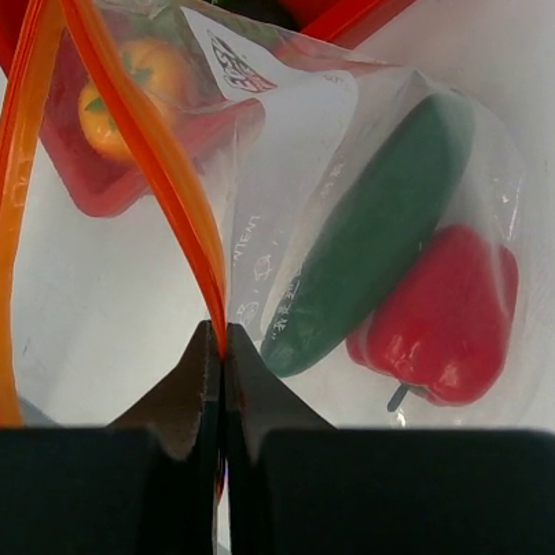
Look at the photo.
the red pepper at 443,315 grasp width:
0.066 metres
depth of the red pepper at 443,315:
0.266 metres
